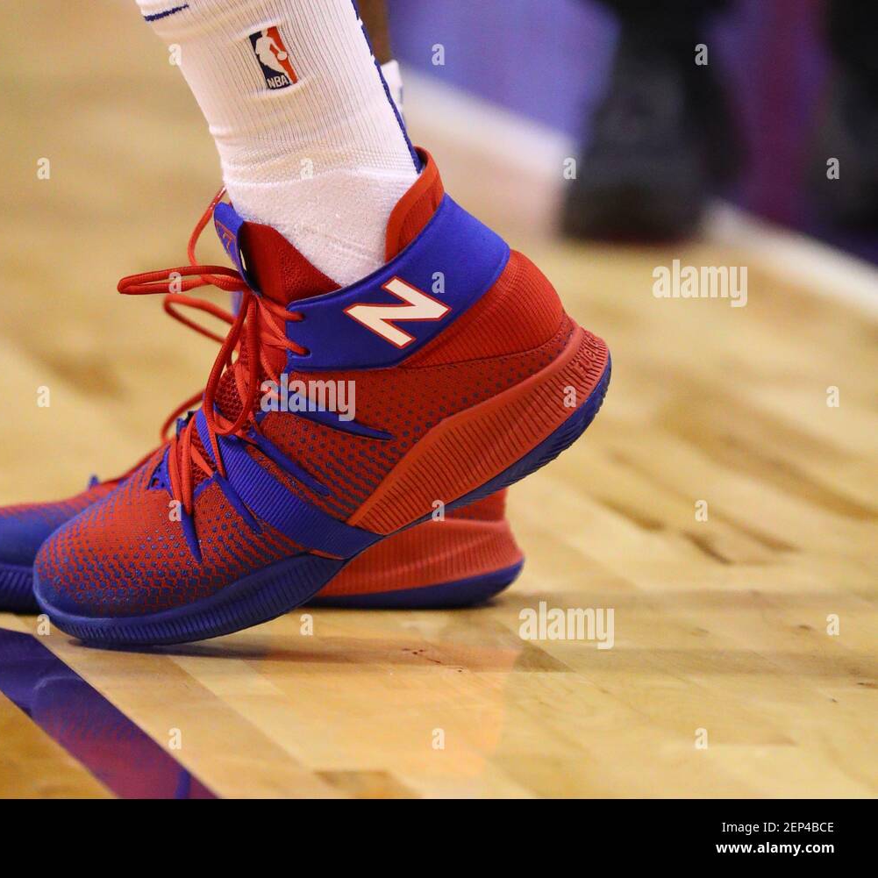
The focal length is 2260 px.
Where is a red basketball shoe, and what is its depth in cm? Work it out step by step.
Pixel: (314, 455)
Opposite edges: (53, 619), (542, 277)
Apparent span = sqrt((542 - 53)^2 + (619 - 277)^2) = 597 px
Physical span ≈ 30.1 cm
Distance = focal length * physical span / apparent span = 2260 * 30.1 / 597 = 113.9 cm
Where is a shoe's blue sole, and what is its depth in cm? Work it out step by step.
Pixel: (296, 569)
Opposite edges: (90, 642), (605, 391)
Apparent span = sqrt((605 - 90)^2 + (642 - 391)^2) = 573 px
Physical span ≈ 29.5 cm
Distance = focal length * physical span / apparent span = 2260 * 29.5 / 573 = 116.4 cm
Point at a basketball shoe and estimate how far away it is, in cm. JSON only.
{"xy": [361, 582], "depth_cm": 127.9}
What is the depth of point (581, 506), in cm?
156.0
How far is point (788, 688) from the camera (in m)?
1.15
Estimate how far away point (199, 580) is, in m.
1.16
